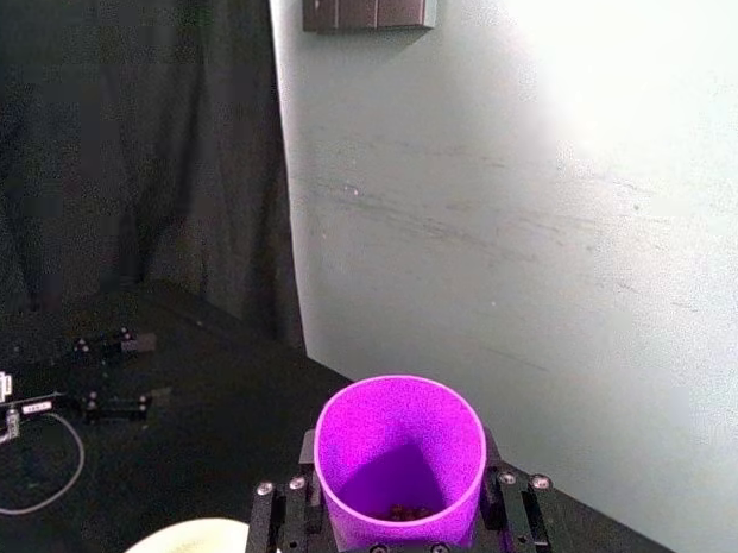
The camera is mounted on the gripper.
- depth at the spot at pixel <597, 397>: 74cm
- farther from viewpoint the spot at pixel <462, 412> vs the spot at pixel <20, 119>: the spot at pixel <20, 119>
- nearer item, the spot at pixel <69, 324> vs the spot at pixel <214, 496>: the spot at pixel <214, 496>
- the spot at pixel <29, 374> distance from viewpoint: 43cm
- the spot at pixel <188, 102> distance from viewpoint: 87cm
- 3D dist the spot at pixel <29, 374> to the spot at pixel <462, 412>: 45cm
